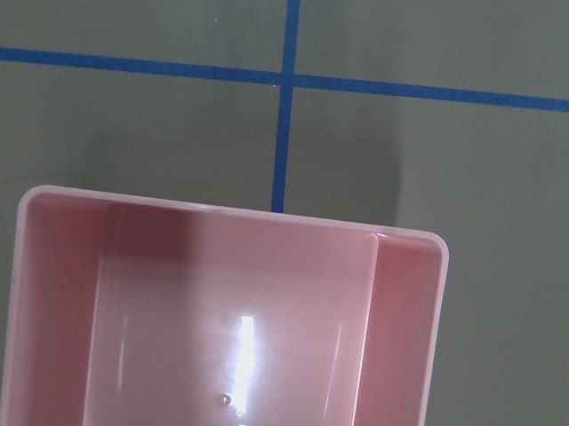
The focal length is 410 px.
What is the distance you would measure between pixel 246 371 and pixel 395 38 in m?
0.297

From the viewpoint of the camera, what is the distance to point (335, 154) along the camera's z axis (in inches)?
13.18

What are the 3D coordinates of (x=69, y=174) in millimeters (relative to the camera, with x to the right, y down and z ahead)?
(-170, -29, 323)

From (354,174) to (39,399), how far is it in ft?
0.894

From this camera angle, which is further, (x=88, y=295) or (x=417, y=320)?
(x=88, y=295)

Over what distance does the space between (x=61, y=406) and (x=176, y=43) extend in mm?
284

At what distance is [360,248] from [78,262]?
0.213m

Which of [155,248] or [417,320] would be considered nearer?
[417,320]

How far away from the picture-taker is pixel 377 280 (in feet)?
1.103

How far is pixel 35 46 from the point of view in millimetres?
316

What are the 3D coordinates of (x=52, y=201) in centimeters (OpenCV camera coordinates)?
(-13.7, -0.6, 24.1)

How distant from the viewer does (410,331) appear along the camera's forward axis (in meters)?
0.272

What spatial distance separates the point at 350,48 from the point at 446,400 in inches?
12.13

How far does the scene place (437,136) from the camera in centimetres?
33.9

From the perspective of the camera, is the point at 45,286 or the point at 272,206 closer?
the point at 45,286

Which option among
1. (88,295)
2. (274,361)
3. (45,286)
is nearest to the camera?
(45,286)

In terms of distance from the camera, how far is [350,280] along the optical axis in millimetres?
338

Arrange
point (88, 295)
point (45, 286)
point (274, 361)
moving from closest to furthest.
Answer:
point (45, 286) < point (88, 295) < point (274, 361)

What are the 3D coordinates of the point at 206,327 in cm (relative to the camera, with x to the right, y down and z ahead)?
(-6.4, 9.4, 33.3)

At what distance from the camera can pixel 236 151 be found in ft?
1.082

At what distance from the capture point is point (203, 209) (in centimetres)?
23.3

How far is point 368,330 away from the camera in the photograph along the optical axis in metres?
0.339

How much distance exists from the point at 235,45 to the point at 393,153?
0.505 ft
